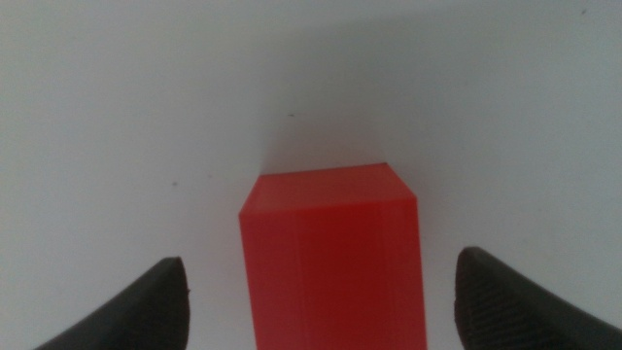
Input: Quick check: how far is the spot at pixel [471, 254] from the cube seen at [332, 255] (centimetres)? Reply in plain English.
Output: The segment joining the spot at pixel [471, 254] and the cube seen at [332, 255] has a length of 4 cm.
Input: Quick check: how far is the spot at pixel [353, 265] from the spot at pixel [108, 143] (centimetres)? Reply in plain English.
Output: The segment joining the spot at pixel [353, 265] and the spot at pixel [108, 143] has a length of 11 cm.
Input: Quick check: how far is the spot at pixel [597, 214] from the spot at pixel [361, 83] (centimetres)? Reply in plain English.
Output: The segment joining the spot at pixel [597, 214] and the spot at pixel [361, 83] has a length of 11 cm.
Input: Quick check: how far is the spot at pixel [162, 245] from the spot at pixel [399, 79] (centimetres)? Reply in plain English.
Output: The segment joining the spot at pixel [162, 245] and the spot at pixel [399, 79] has a length of 12 cm.
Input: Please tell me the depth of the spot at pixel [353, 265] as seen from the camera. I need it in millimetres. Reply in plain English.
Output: In this image, the depth of the spot at pixel [353, 265] is roughly 133 mm.
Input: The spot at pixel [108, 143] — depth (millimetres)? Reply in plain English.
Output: The distance from the camera to the spot at pixel [108, 143] is 177 mm.
